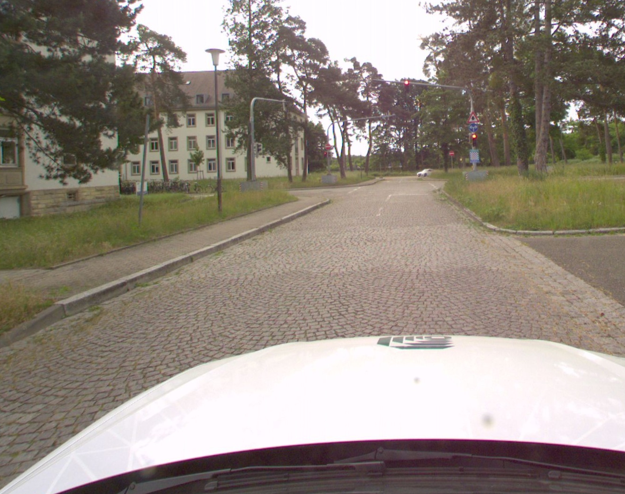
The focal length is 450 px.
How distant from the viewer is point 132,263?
8.80 metres

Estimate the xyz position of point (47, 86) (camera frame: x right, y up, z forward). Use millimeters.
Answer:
(-6742, 4241, 13088)

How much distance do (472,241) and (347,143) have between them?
194ft

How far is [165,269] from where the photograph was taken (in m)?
8.46

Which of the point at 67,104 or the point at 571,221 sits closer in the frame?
the point at 571,221

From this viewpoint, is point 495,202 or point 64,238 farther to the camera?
point 495,202

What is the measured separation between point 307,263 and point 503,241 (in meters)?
4.08

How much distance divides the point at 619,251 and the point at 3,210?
88.2ft

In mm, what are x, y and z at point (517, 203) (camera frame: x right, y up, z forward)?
(5242, 1012, 10822)

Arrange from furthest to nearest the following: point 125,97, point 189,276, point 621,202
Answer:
point 125,97, point 621,202, point 189,276

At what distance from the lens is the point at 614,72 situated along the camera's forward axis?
21887mm

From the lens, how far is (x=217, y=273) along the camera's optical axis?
7.79 m

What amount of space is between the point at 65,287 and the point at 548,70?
2701cm

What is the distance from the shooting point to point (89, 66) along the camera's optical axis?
14977 mm

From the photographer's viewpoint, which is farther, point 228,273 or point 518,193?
point 518,193

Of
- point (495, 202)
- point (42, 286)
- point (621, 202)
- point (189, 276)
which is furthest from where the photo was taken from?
point (495, 202)

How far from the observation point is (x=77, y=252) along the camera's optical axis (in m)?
9.51

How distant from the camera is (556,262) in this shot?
6637mm

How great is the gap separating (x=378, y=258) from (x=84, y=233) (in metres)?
6.34

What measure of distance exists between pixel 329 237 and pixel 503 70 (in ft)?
61.4

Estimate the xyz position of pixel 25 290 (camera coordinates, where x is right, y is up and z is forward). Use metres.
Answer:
(-3.17, -0.41, 6.20)

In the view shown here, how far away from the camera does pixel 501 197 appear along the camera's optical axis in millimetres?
12288

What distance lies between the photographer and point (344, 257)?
26.5ft
